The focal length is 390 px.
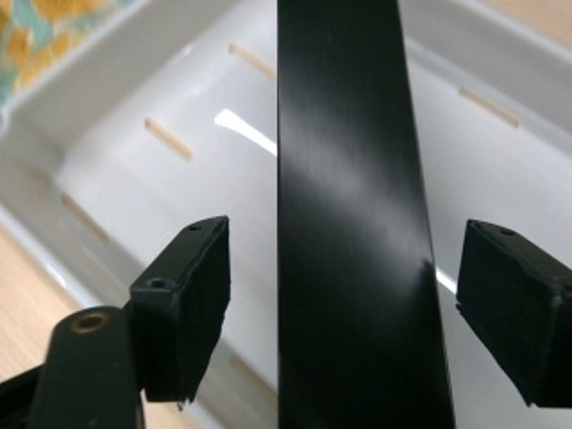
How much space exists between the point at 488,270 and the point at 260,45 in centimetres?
18.2

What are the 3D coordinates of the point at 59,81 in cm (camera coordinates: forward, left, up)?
(18.1, 10.2, 6.0)

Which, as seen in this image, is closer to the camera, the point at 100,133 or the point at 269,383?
the point at 269,383

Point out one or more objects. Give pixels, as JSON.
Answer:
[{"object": "box", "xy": [349, 222]}]

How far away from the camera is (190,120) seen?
206 millimetres

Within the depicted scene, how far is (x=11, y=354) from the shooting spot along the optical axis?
173 mm

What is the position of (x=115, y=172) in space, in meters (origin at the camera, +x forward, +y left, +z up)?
(0.199, 0.085, 0.021)

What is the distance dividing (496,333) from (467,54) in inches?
6.27

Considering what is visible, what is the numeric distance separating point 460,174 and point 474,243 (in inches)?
4.11

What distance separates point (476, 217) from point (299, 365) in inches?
4.96

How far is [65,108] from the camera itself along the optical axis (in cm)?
19.0

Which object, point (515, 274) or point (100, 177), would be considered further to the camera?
point (100, 177)

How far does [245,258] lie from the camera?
17.8cm

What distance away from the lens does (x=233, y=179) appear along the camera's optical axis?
192mm

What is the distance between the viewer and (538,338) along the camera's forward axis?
6.7 centimetres

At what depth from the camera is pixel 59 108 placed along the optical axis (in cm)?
18.8

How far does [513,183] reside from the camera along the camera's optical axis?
177mm

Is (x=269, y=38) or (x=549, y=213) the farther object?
(x=269, y=38)
